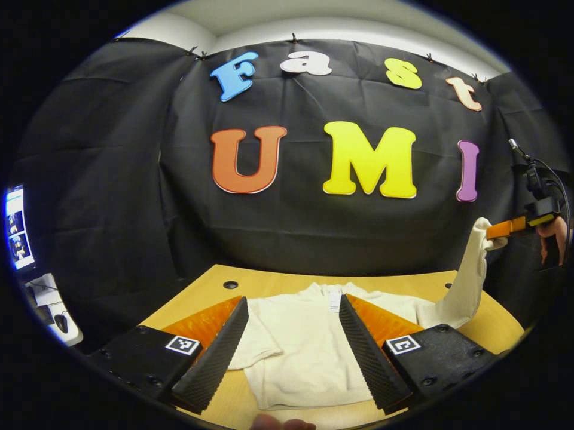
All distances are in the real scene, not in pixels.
A straight line from the point at (286, 212) to the point at (363, 238) would be 29.5 centimetres long.
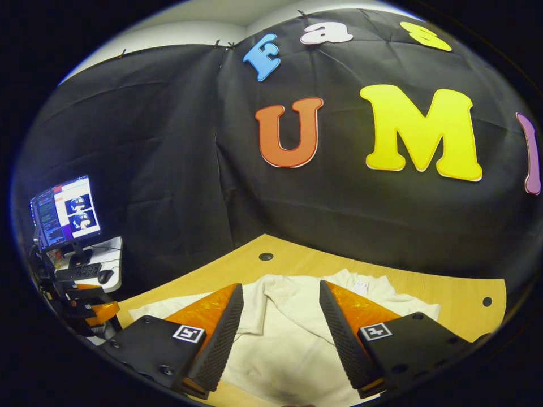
A straight line from the point at (318, 327) to the point at (374, 277) would be 26.3 centimetres long.
